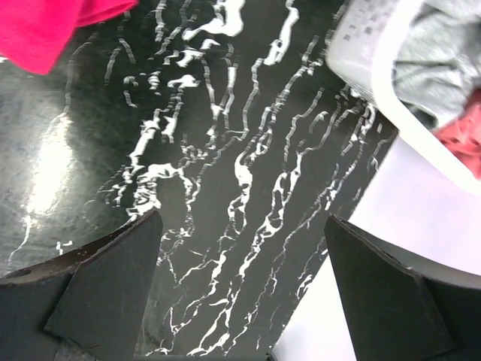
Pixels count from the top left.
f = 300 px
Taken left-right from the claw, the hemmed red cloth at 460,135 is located 19 cm right.
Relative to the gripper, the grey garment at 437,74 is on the right.
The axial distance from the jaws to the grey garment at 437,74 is 16 cm.
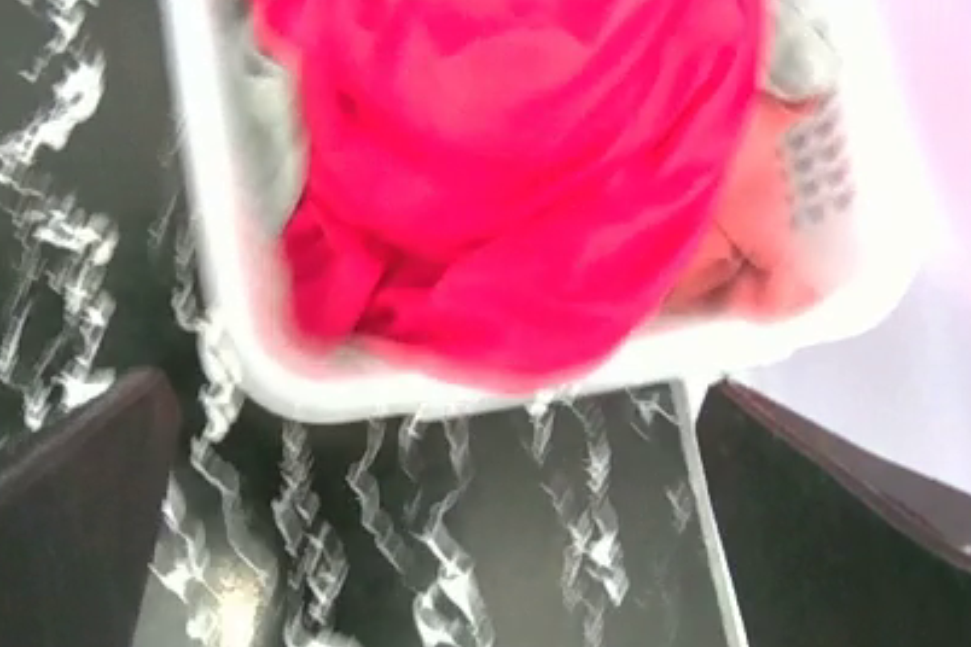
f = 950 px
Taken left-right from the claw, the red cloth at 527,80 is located 3 cm right.
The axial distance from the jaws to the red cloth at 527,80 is 17 cm.
